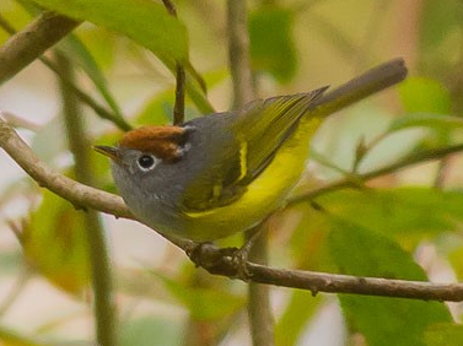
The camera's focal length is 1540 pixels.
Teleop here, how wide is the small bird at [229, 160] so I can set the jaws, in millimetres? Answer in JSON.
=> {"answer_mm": 38}
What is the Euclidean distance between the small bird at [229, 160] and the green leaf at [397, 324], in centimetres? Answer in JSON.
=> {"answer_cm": 11.0}
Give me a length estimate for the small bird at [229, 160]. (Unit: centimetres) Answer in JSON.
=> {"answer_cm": 9.8}
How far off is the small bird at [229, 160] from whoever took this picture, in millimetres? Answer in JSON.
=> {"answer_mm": 503}
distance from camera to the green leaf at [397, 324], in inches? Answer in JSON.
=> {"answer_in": 16.2}
